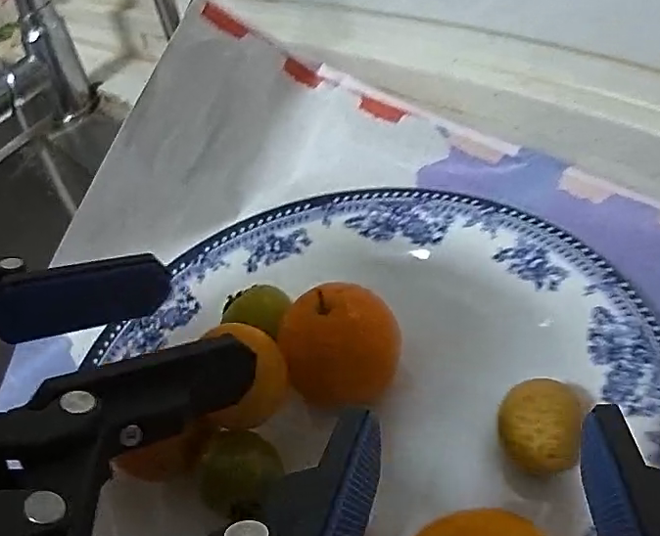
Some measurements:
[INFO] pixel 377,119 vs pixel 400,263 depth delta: 4.8 cm
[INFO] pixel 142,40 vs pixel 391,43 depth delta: 20.9 cm
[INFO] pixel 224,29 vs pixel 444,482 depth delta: 9.7 cm
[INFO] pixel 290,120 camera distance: 30.0 cm
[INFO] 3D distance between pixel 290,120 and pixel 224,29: 5.8 cm
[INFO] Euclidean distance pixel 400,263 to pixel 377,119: 8.4 cm
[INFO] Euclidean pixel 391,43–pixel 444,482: 21.8 cm
